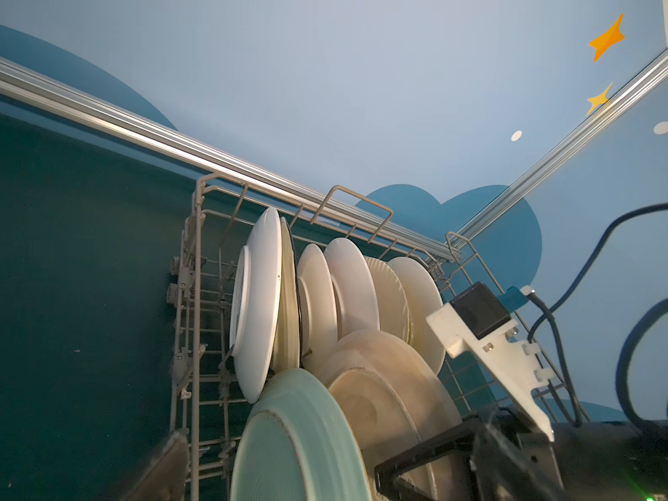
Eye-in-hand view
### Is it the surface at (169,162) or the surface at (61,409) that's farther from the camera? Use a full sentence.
Measured from the camera, the farther of the surface at (169,162) and the surface at (61,409) is the surface at (169,162).

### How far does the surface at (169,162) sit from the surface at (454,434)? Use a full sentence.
Measured in 3D, the distance from the surface at (454,434) to the surface at (169,162) is 0.562 meters.

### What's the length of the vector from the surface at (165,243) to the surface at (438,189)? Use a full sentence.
Measured point to point, the surface at (165,243) and the surface at (438,189) are 0.651 meters apart.

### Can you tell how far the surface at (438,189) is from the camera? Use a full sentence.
From the viewpoint of this photo, the surface at (438,189) is 0.775 meters away.

